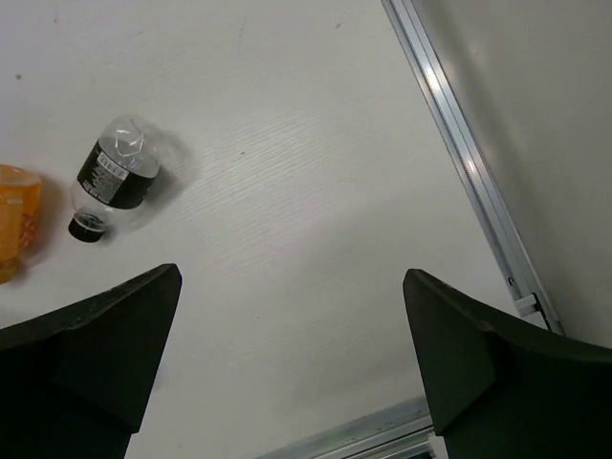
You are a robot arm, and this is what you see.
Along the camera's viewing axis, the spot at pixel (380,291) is 38 cm out.
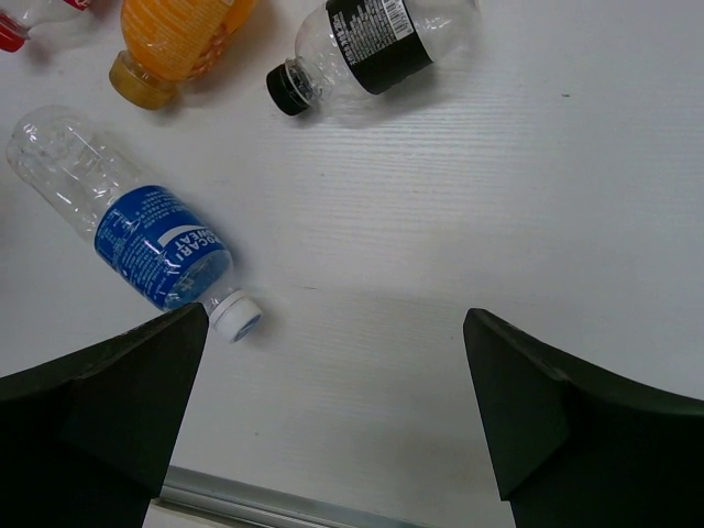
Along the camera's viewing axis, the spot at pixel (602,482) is 7 cm out.
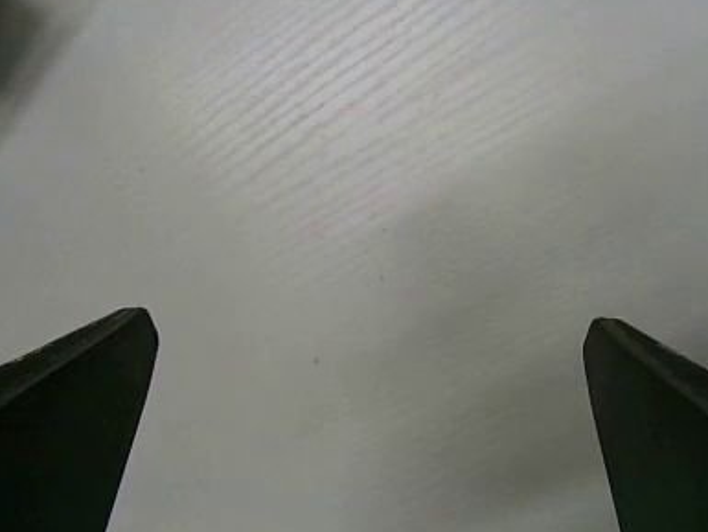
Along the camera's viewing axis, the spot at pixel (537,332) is 25 cm out.
